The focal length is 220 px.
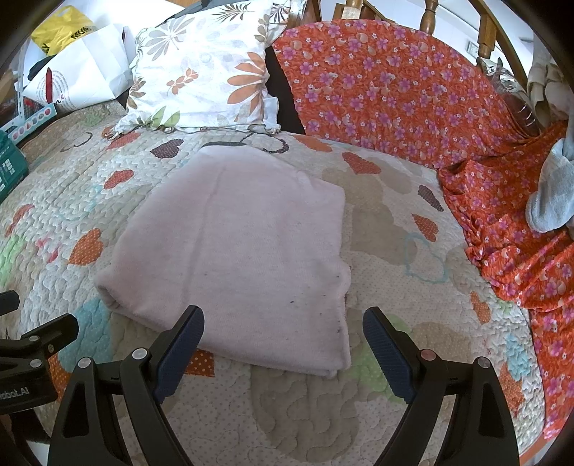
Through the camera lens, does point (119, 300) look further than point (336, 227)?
No

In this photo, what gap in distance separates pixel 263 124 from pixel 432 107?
16.98 inches

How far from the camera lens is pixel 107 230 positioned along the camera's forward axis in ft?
0.706

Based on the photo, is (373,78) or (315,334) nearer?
(315,334)

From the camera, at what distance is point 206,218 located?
19.7 centimetres

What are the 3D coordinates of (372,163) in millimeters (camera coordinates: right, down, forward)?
(192, -178, 425)

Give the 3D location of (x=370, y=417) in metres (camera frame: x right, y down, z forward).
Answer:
(0.071, 0.140, 0.130)

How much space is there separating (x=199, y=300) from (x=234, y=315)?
0.095 feet

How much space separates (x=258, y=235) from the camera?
0.199 metres

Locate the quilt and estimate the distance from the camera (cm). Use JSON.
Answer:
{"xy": [294, 405], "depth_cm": 13.5}

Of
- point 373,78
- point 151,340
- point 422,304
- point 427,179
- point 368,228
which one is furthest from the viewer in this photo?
point 427,179

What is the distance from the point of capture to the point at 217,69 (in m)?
0.349

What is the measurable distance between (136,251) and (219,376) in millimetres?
118

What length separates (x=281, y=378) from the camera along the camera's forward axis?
0.149 meters

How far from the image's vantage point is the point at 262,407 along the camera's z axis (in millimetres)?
131

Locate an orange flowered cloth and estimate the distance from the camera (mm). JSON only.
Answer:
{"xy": [395, 93], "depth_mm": 391}

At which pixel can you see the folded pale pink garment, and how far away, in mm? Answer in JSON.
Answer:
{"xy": [244, 251], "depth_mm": 186}

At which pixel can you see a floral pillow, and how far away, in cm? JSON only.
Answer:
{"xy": [204, 71], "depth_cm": 35.2}

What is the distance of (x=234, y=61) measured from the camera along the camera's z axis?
1.132 feet

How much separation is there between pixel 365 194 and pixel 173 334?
1.130ft

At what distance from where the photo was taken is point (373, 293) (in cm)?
22.4
